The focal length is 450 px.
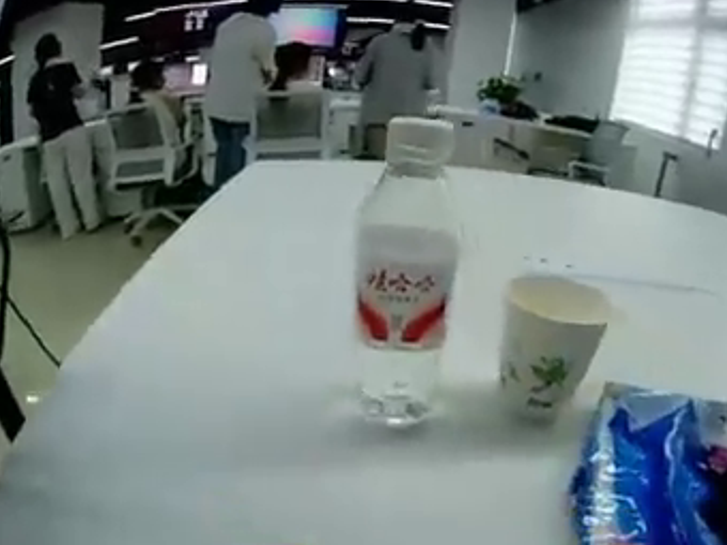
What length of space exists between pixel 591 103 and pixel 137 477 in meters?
5.554

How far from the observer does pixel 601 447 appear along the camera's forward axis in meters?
0.212

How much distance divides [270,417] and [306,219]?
397mm

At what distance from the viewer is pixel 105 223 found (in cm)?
309.4

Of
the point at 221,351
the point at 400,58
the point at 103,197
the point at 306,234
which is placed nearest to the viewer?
the point at 221,351

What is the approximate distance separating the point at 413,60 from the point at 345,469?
2.816m

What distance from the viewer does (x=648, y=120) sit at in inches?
140.05

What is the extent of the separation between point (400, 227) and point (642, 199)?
105.4 cm

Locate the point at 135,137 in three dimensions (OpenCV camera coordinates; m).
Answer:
(-1.458, -0.894, 2.532)

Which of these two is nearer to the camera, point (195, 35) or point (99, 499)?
point (99, 499)

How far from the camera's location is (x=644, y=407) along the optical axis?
0.226m

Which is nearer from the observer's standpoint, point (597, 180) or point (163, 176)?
point (163, 176)

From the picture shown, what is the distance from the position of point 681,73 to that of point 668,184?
4.369ft

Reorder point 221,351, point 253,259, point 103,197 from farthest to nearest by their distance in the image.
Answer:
1. point 103,197
2. point 253,259
3. point 221,351

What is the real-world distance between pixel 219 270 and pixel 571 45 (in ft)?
20.008

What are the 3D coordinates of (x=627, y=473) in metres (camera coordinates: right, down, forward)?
(0.138, 0.104, 0.192)

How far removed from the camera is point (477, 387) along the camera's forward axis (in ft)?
1.001

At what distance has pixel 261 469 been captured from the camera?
237 mm

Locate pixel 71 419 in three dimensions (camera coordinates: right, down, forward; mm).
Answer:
(-217, 91, 266)

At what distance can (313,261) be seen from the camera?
0.499 metres

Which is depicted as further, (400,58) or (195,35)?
(195,35)

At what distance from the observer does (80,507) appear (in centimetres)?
20.1

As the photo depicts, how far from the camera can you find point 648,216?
0.829 meters
